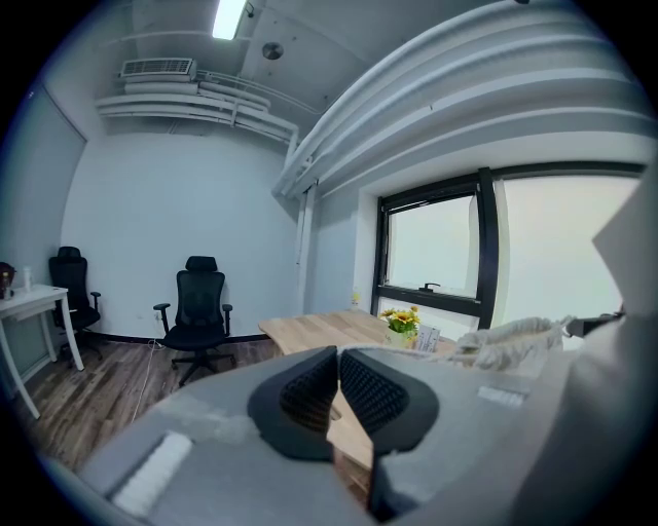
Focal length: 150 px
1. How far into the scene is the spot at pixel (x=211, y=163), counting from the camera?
roughly 53.6 inches
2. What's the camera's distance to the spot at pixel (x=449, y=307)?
roughly 34.9 inches
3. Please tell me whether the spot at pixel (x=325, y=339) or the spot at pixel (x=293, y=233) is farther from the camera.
the spot at pixel (x=293, y=233)
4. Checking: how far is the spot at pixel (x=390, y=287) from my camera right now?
roughly 51.9 inches
